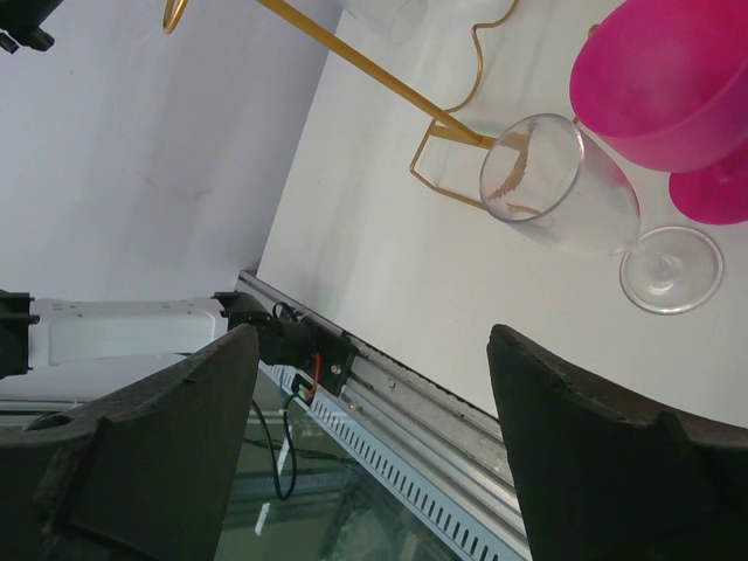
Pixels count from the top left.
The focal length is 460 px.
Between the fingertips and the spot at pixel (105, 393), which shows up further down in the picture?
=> the spot at pixel (105, 393)
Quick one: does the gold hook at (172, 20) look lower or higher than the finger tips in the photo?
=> higher
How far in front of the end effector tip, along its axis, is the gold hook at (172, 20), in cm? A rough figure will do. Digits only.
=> 21
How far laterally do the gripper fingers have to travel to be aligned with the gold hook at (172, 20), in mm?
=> left by 121
